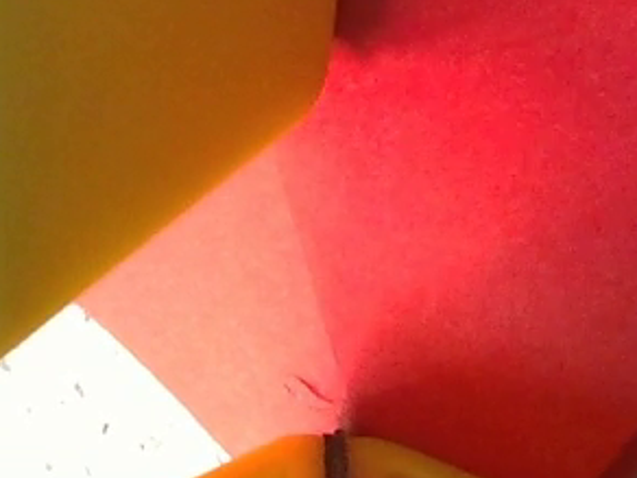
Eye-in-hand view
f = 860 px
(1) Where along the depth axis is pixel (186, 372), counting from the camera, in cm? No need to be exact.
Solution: 11 centimetres.
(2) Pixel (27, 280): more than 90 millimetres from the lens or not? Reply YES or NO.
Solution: NO.
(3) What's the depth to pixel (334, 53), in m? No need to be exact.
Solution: 0.08 metres.
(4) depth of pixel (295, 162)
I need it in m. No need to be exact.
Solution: 0.09 metres.
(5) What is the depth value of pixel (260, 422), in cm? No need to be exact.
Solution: 10 centimetres.
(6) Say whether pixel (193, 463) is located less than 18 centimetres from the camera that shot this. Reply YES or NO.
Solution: YES.
